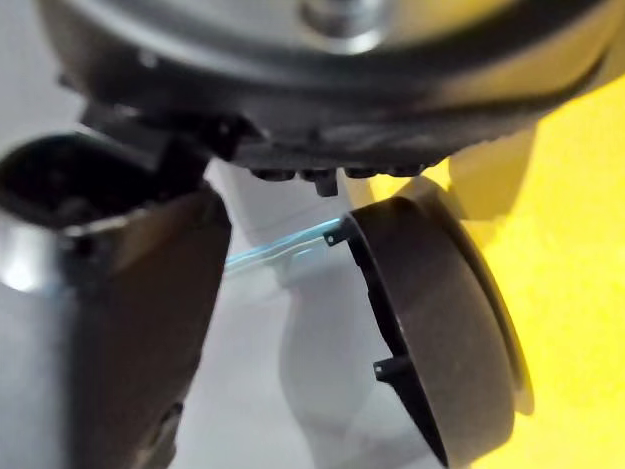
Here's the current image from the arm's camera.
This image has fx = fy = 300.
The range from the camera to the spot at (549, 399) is 9.7 cm.
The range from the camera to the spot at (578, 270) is 7.2 cm.
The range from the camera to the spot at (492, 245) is 10.1 cm.
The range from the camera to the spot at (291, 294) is 67.7 cm.
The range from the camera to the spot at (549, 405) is 9.8 cm.
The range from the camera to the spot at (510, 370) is 10.5 cm.
